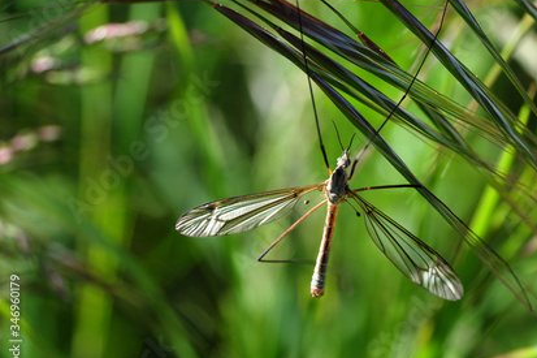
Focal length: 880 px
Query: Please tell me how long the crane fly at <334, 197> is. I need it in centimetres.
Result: 3.9 cm
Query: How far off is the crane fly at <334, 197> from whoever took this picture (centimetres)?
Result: 13.2 cm
